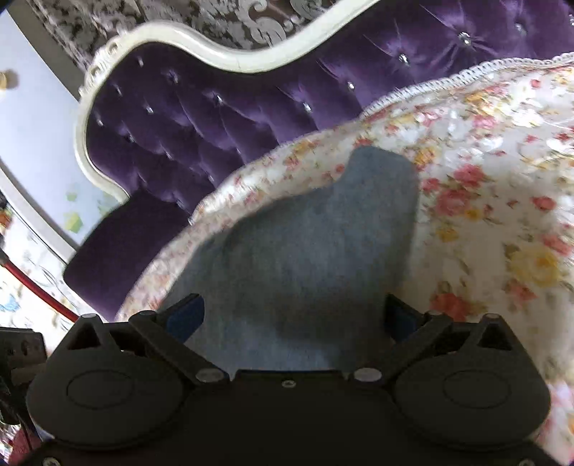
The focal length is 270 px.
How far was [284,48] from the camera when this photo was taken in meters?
0.386

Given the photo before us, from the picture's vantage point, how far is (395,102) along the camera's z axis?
0.979ft

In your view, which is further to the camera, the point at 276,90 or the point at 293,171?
the point at 276,90

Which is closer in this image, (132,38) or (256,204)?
(256,204)

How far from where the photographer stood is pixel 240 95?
465 millimetres

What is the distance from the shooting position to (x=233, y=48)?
17.23 inches

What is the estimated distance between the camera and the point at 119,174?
587mm

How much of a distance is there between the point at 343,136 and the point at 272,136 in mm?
215

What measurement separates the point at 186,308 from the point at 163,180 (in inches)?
23.04

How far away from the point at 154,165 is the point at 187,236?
8.87 inches

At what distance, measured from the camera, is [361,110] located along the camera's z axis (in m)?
0.376

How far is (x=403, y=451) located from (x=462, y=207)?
0.152m

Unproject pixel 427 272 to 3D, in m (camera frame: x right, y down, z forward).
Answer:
(0.076, 0.021, 0.133)

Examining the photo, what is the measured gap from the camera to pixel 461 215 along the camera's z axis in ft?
0.461

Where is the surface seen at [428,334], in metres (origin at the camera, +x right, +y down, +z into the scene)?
(0.043, 0.032, 0.072)

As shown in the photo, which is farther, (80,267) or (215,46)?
(80,267)

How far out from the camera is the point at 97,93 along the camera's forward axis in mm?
511

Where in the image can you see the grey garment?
(305, 251)
